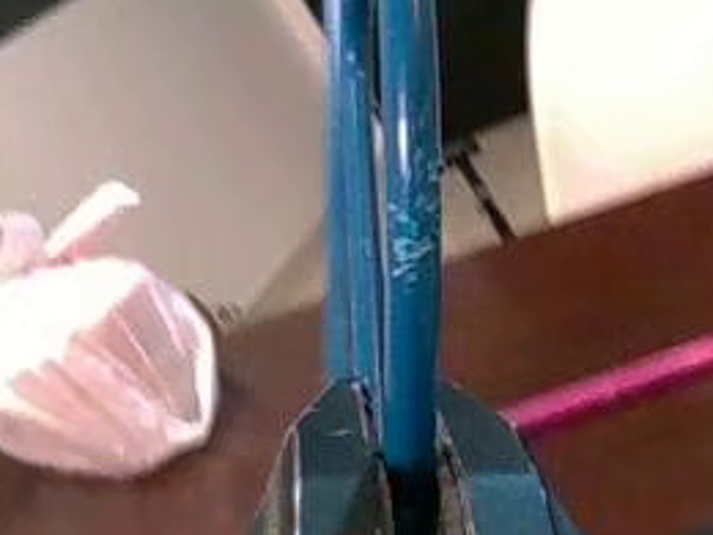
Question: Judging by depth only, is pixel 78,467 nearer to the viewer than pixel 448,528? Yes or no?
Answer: no

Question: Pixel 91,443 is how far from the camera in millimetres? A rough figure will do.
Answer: 686 mm

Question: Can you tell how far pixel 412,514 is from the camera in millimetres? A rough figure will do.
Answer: 87 mm

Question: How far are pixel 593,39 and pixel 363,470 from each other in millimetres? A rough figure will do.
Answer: 1088 mm

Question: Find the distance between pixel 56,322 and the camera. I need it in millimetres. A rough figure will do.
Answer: 671 mm

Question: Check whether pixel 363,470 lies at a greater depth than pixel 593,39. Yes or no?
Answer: no

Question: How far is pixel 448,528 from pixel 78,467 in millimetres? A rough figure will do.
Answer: 663 mm

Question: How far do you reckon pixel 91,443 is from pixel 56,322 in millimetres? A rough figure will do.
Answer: 80 mm

